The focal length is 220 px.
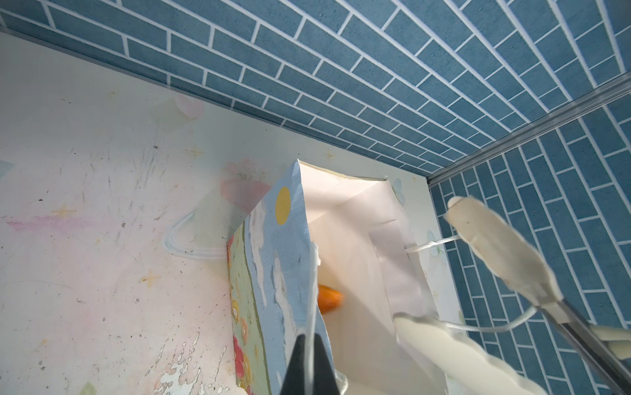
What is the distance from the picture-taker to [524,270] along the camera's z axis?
6.25 inches

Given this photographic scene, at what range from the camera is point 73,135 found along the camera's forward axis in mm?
329

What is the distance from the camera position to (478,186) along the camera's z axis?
758mm

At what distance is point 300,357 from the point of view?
0.256ft

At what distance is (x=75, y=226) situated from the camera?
0.982 feet

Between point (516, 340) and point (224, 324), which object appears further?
point (516, 340)

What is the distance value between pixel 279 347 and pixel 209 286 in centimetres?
23.9

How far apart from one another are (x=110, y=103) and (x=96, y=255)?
236 mm

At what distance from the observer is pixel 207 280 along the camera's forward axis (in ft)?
1.178

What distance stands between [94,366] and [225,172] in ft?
1.023

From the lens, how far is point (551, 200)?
0.605 m

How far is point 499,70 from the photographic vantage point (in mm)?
467

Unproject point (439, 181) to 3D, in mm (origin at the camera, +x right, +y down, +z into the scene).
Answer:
(514, -123, 862)

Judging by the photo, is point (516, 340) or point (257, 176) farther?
point (516, 340)

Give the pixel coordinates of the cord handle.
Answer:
(311,328)

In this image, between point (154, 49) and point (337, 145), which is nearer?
point (154, 49)

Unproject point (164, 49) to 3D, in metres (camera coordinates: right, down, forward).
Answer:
(-0.247, -0.268, 0.383)

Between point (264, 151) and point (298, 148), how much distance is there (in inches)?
3.77
